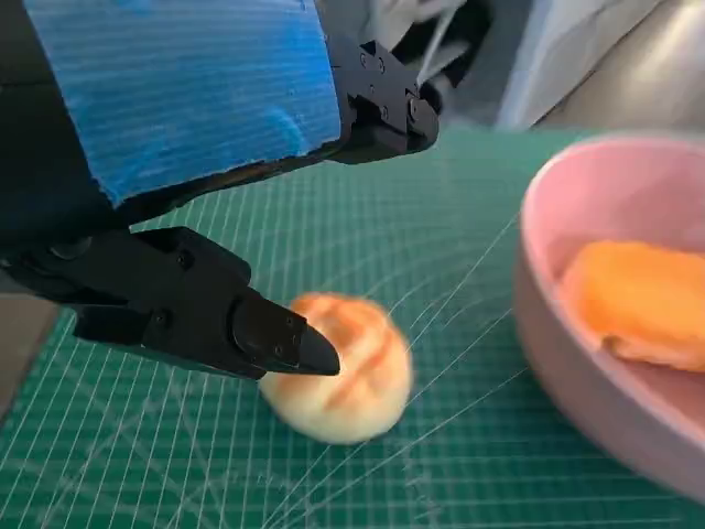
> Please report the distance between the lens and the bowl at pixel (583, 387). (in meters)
~0.152 meters
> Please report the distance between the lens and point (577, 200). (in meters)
~0.238 meters
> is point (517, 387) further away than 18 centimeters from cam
yes
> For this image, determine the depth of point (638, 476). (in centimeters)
~21.1 centimeters
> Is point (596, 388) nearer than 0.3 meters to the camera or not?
yes
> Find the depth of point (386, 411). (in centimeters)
~19.2 centimeters
